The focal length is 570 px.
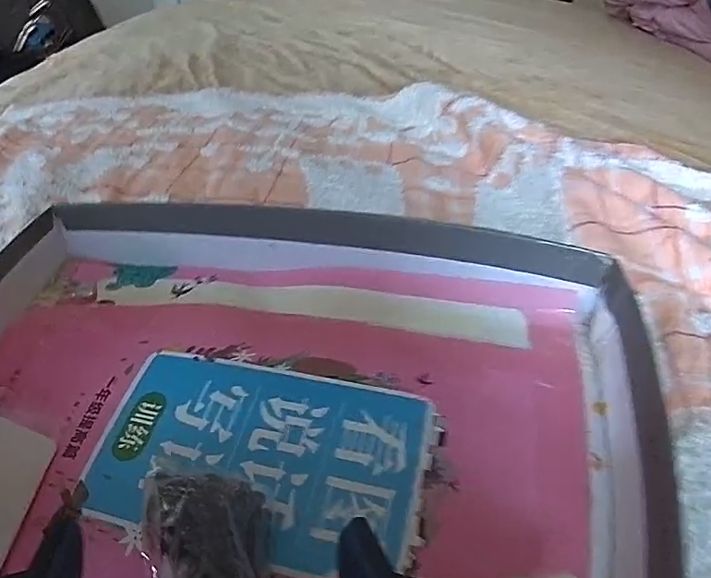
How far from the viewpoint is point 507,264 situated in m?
0.267

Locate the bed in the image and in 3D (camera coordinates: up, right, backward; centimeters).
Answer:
[308, 60], at (29.4, -4.5, -68.8)

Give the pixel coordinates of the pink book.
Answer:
(493,448)

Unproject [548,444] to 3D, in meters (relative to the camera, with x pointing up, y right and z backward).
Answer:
(-0.057, 0.079, -0.210)

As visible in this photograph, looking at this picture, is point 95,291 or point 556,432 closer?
point 556,432

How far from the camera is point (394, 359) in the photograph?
242 millimetres

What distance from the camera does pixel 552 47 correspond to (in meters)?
0.845

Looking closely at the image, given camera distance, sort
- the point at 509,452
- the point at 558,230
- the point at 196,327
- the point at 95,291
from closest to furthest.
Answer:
the point at 509,452 < the point at 196,327 < the point at 95,291 < the point at 558,230

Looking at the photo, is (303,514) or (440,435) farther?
(440,435)

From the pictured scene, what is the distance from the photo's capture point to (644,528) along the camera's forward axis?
15.9cm

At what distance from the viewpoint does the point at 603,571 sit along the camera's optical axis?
0.546ft

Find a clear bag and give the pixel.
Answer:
[211, 577]

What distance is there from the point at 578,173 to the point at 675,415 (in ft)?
0.573

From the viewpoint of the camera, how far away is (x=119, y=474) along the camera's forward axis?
188 millimetres

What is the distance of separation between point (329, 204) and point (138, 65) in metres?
0.570

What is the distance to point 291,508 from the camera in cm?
18.2

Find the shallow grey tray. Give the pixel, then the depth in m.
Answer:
[642, 411], 0.193 m

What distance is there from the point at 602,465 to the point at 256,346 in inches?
6.12

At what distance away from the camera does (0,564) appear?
149 mm

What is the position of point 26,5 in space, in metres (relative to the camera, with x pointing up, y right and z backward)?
(1.204, -1.187, -1.779)

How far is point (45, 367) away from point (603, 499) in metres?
0.248
